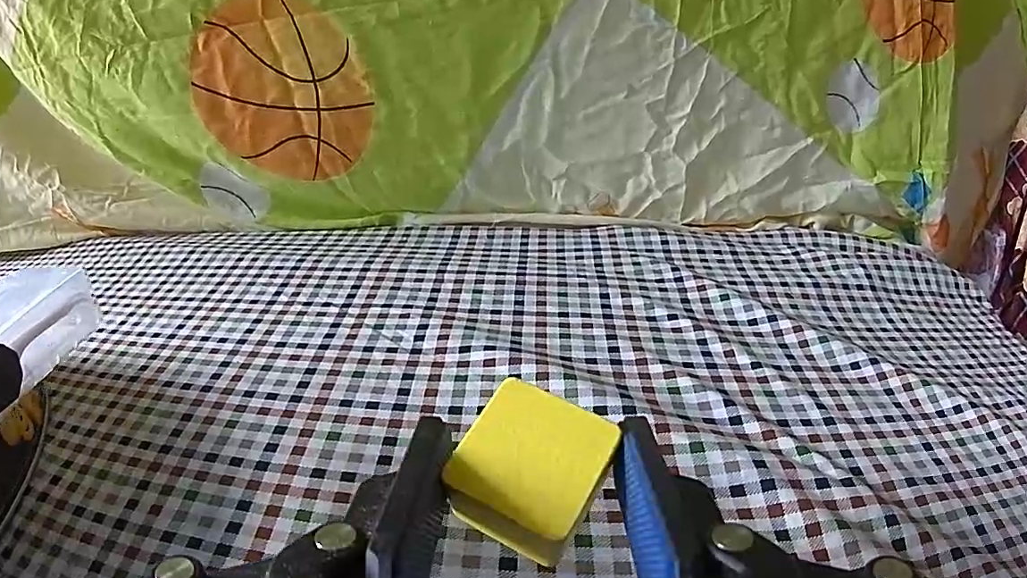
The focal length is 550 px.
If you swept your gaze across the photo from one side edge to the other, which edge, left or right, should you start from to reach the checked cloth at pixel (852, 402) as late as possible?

Left.

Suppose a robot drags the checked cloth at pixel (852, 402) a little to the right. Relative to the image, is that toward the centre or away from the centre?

Away from the centre.

